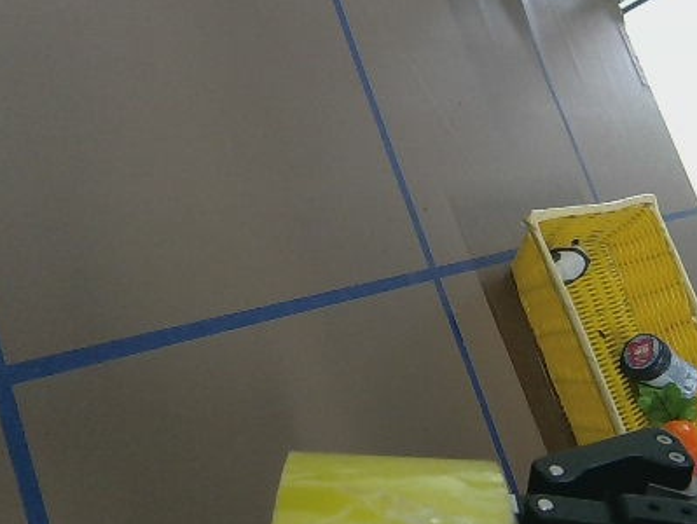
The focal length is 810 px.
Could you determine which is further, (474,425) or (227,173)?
(474,425)

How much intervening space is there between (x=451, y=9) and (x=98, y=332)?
60.5cm

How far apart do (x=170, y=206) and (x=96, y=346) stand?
0.109m

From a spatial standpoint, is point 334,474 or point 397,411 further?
point 397,411

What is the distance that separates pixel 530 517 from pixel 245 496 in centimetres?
29.1

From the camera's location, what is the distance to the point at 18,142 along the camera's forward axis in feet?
1.438

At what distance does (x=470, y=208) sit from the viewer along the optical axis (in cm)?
77.4

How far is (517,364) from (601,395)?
0.248 feet

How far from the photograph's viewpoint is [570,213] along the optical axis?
76.7 cm

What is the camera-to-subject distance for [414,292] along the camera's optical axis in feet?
2.174

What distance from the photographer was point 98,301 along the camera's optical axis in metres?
0.443

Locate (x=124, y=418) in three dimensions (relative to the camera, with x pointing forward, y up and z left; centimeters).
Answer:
(43.1, -8.3, 11.9)

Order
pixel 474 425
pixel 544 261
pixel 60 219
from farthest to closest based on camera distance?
1. pixel 544 261
2. pixel 474 425
3. pixel 60 219

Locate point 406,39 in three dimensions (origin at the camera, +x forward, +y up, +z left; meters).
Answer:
(0.794, 0.219, -0.057)

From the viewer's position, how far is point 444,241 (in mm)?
721

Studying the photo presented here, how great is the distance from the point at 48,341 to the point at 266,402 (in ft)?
0.485

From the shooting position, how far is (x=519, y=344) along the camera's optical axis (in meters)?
0.754

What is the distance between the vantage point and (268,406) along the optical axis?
0.508 m

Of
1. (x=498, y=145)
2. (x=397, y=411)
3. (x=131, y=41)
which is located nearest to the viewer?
(x=131, y=41)

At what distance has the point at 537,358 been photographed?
0.769 m

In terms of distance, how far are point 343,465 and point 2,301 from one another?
0.276 meters

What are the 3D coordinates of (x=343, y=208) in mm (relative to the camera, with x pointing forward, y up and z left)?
(630, 42, 4)

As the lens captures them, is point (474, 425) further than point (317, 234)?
Yes
